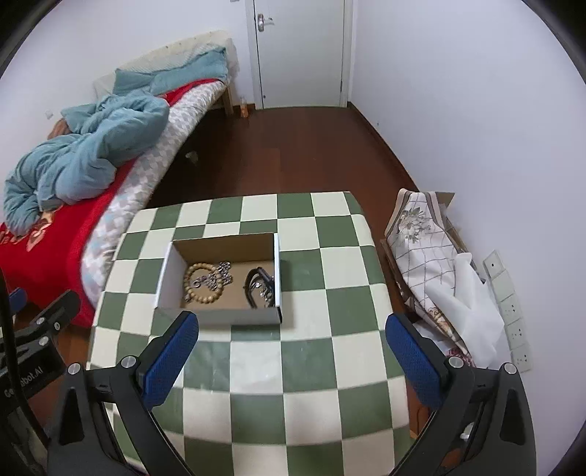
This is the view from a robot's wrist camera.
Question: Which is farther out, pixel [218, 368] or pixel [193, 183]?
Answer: Pixel [193, 183]

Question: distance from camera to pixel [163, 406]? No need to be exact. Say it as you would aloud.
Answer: Twenty-five centimetres

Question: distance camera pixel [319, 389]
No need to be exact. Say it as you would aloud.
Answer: Twenty-seven centimetres

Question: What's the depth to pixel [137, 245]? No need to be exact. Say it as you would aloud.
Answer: Forty-three centimetres

